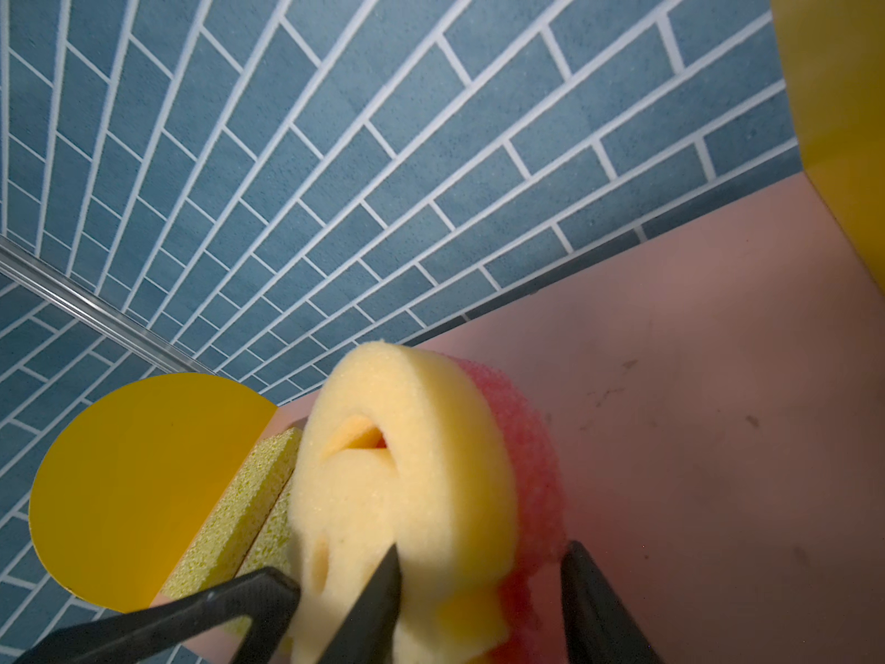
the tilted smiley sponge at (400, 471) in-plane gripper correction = Left 1.7 centimeters and up 2.8 centimeters
